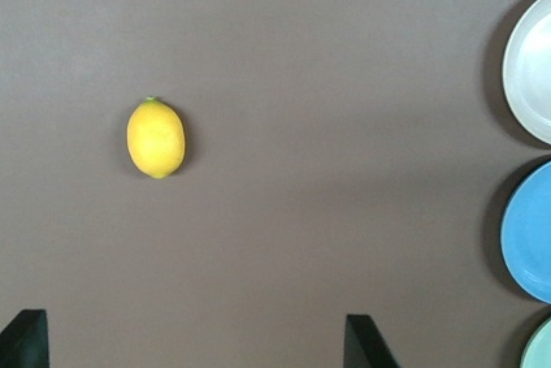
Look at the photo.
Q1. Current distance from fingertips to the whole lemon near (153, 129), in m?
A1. 0.379 m

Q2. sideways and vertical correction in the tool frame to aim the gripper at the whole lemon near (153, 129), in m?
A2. 0.069 m to the left, 0.050 m up

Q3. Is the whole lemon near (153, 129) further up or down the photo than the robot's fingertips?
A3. up

